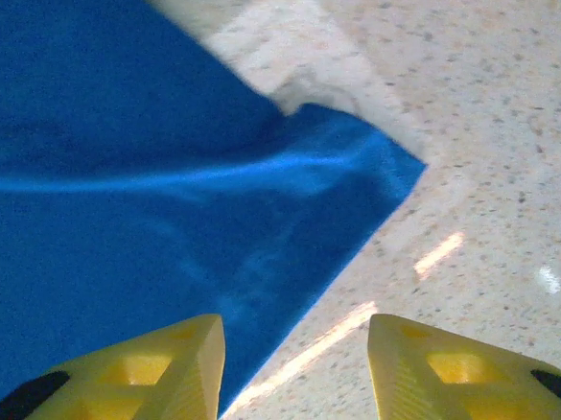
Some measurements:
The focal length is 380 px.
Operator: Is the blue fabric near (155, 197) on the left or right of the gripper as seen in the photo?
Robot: left
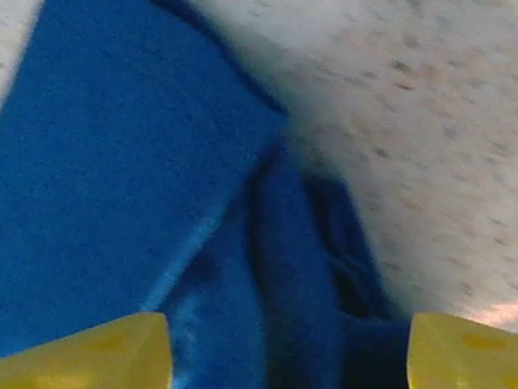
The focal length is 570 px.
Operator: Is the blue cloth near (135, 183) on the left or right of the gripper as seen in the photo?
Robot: left
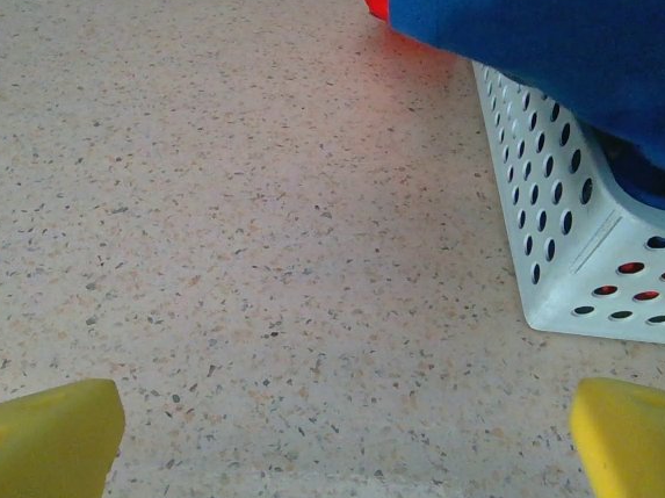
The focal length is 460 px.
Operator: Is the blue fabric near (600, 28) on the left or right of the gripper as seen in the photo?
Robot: right
